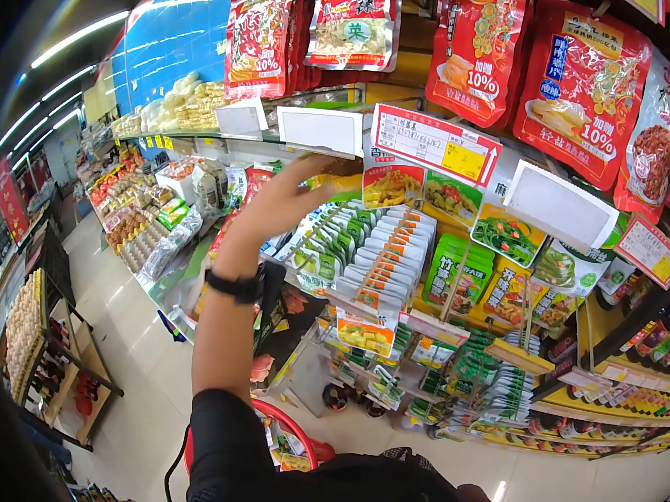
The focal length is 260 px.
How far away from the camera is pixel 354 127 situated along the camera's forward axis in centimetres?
19.1

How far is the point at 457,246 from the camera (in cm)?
45.9

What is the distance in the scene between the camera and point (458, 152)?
0.519ft

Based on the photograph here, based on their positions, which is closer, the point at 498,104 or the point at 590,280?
the point at 498,104

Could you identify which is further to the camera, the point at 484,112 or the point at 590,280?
the point at 590,280

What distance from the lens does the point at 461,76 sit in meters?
0.17

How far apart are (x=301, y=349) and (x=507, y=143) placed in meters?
0.70

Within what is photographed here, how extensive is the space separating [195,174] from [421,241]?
128.2 cm

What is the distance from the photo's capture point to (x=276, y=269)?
34.5 centimetres

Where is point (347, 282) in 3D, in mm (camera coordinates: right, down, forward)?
(20, 52, 424)

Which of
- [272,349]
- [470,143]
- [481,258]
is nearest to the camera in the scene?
[470,143]

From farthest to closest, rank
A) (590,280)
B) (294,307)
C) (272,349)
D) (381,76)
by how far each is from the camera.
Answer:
(294,307), (272,349), (381,76), (590,280)

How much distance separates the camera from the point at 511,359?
0.844ft

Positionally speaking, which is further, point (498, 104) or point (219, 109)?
point (219, 109)

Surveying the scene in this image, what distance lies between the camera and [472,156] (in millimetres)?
153

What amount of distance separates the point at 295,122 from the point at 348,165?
29.8cm

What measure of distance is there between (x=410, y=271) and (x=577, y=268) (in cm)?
28.6

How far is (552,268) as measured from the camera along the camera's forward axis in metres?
0.28

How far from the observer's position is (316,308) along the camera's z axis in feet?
2.68

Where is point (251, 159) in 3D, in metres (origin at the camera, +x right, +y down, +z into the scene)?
(-0.425, -0.449, 1.175)

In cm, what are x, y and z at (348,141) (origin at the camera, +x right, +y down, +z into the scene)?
(0.9, -9.2, 20.4)

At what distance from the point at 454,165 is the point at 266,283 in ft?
0.89

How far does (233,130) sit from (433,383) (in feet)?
2.84
